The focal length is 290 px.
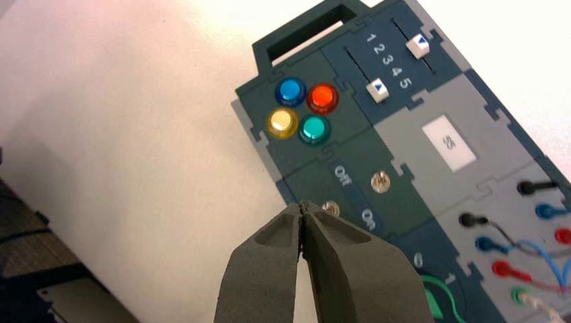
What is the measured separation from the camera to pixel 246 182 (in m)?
0.38

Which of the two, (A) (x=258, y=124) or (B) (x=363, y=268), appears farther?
(A) (x=258, y=124)

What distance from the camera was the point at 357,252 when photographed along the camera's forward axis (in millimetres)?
83

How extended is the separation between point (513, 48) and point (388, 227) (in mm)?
292

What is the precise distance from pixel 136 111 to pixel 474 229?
441 millimetres

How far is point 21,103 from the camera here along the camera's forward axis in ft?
1.51

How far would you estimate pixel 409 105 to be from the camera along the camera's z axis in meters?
0.27

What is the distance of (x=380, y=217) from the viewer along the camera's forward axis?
0.843 ft

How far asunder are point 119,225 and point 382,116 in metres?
0.37

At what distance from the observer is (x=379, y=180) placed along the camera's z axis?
26.4 centimetres

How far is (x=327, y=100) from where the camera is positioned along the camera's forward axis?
0.912ft

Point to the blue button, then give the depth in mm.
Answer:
(291, 92), 286 mm

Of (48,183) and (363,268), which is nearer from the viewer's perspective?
(363,268)

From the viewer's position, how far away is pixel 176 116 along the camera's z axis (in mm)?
410

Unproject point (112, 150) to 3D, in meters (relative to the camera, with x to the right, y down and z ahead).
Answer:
(-0.252, -0.014, 0.416)

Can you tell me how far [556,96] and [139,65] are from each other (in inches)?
21.87

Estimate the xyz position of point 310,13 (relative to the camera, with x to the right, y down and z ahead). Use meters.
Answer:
(0.029, -0.159, 0.311)

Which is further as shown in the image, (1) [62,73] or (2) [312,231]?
(1) [62,73]
